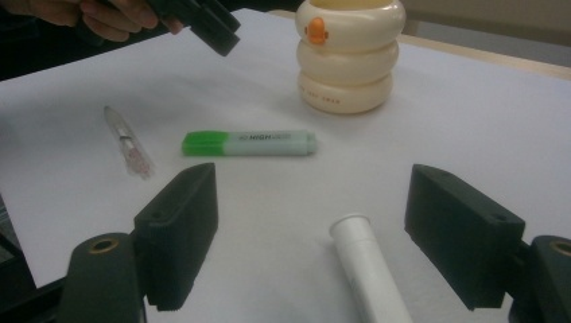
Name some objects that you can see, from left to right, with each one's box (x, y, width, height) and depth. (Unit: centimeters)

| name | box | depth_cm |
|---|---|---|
| clear pen | [104, 106, 47, 73] | 26.9 |
| green highlighter | [182, 131, 134, 25] | 26.6 |
| cream ribbed cup | [296, 0, 109, 113] | 26.0 |
| white cylindrical tube | [330, 214, 82, 109] | 14.3 |

